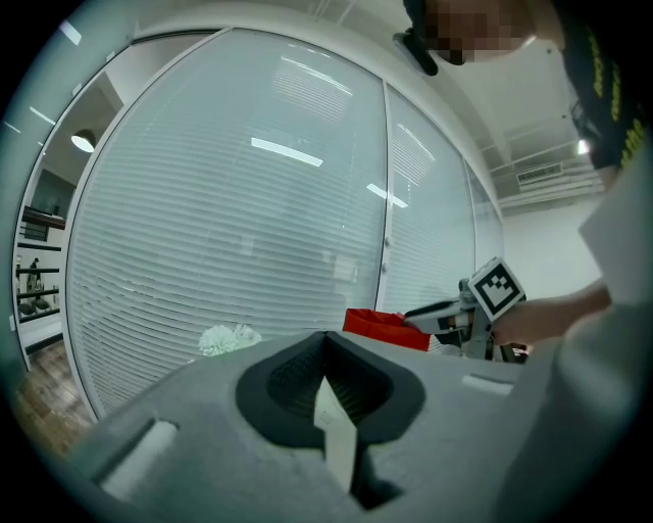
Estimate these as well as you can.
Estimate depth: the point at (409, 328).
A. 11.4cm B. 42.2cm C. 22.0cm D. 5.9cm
C
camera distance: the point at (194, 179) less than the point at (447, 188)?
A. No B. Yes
B
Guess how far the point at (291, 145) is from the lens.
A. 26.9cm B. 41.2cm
B
